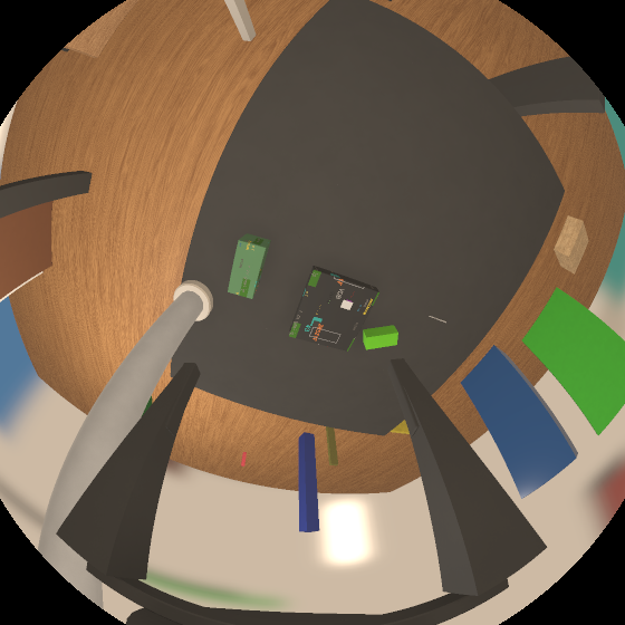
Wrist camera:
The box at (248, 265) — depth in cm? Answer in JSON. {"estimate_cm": 35.3}
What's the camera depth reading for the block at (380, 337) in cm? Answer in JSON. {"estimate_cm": 47.4}
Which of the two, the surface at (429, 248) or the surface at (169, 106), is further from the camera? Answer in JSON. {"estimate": "surface at (169, 106)"}
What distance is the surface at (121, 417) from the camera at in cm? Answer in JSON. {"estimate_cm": 15.7}
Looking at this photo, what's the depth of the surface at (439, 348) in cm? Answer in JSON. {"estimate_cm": 54.3}
